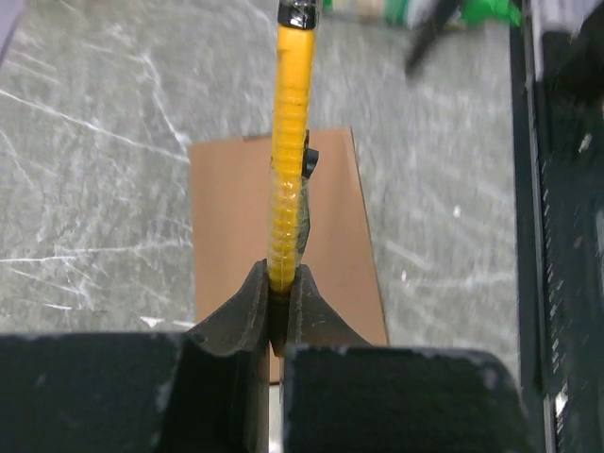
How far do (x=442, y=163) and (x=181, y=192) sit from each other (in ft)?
1.089

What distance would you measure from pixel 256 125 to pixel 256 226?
0.168 meters

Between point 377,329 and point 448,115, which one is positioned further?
point 448,115

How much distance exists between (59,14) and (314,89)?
1.286 ft

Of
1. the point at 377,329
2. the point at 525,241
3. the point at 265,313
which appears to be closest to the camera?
the point at 265,313

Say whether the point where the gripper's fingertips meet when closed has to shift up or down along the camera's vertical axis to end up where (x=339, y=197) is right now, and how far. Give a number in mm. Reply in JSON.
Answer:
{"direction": "up", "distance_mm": 50}

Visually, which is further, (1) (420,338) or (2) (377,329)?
(1) (420,338)

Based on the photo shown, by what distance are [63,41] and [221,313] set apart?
0.606m

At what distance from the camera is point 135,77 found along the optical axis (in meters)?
0.506

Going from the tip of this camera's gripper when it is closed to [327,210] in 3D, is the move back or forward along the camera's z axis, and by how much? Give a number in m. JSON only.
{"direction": "forward", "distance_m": 0.237}

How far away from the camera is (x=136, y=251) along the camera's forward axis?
44.1 cm

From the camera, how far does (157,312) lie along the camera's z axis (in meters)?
0.422

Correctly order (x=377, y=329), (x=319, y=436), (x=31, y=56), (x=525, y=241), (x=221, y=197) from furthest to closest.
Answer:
1. (x=31, y=56)
2. (x=525, y=241)
3. (x=221, y=197)
4. (x=377, y=329)
5. (x=319, y=436)

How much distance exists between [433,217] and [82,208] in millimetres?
435

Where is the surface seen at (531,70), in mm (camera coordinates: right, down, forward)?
(322, -221, 509)

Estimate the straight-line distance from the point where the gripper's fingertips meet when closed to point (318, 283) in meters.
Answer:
0.223

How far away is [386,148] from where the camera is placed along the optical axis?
1.564 ft

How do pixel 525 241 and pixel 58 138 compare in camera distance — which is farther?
pixel 58 138

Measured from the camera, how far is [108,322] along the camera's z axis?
419mm

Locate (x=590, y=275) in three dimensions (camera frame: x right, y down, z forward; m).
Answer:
(0.342, 0.055, 0.431)

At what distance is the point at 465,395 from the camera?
3.1 cm

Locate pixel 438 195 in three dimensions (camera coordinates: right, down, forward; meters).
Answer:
(0.172, -0.041, 0.460)

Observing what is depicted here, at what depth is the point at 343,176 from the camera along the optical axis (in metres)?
0.396

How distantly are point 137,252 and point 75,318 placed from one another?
100mm

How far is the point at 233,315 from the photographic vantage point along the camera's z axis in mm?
91

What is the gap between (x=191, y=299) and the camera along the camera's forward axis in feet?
1.400

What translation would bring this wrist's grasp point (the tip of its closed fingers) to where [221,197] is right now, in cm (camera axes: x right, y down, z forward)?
(-7.8, -5.1, 24.2)
